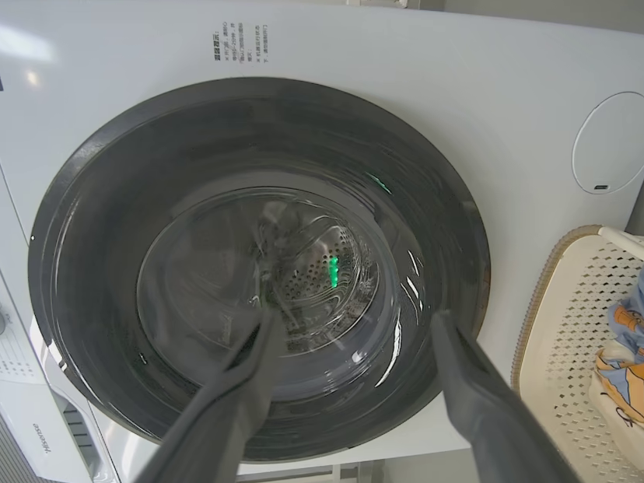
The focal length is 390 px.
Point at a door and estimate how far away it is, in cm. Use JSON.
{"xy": [104, 212], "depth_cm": 33.9}
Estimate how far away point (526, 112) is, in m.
0.376
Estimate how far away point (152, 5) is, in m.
0.291
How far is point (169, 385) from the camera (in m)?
0.449
